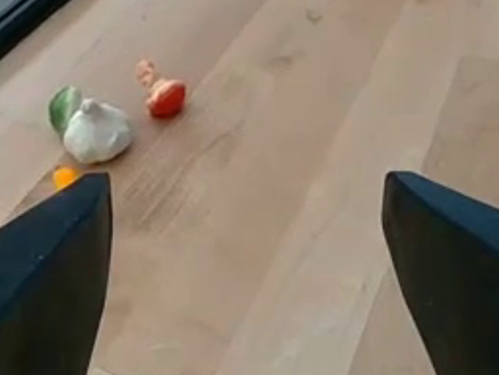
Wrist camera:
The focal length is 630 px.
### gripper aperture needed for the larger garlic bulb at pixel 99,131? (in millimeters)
34 millimeters

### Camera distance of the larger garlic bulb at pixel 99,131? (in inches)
13.4 inches

